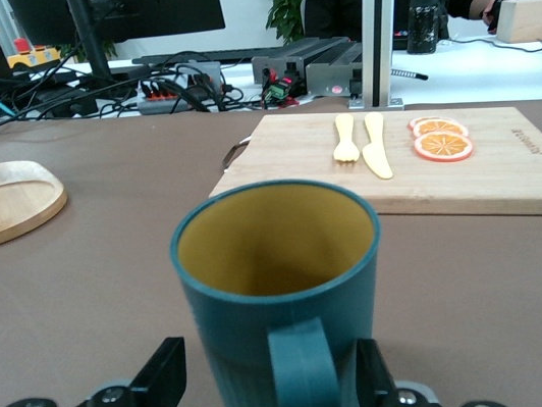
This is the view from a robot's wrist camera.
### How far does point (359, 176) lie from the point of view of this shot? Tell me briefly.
The image puts point (359, 176) at a depth of 14.3 inches.

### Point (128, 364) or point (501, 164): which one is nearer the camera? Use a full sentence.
Out of point (128, 364) and point (501, 164), closest to the camera is point (128, 364).

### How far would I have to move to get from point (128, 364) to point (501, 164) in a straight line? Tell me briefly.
As the crow flies, point (128, 364) to point (501, 164) is 13.6 inches.

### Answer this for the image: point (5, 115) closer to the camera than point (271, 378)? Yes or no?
no

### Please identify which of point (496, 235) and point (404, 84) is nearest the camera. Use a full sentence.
In this photo, of point (496, 235) and point (404, 84), the one closer to the camera is point (496, 235).

